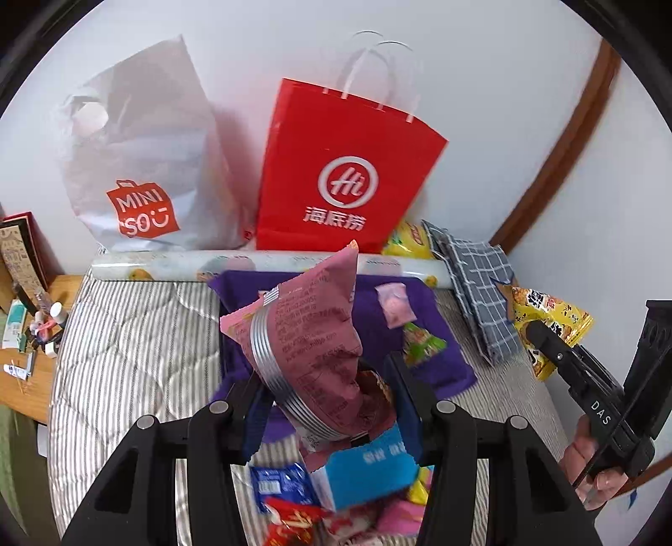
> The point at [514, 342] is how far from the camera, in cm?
Looking through the camera, the point at [514, 342] is about 44.2 centimetres away.
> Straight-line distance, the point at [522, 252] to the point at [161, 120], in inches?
distance from the point at [522, 252] to the point at [161, 120] is roughly 33.9 inches
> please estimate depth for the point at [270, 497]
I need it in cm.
From where the picture was taken, the point at [270, 497] is about 18.1 centimetres away.
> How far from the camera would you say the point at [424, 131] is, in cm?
The point at [424, 131] has a depth from the camera of 28.5 centimetres.
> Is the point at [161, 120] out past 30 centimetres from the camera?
No
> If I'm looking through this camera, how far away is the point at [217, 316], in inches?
The point at [217, 316] lies at roughly 12.5 inches from the camera.
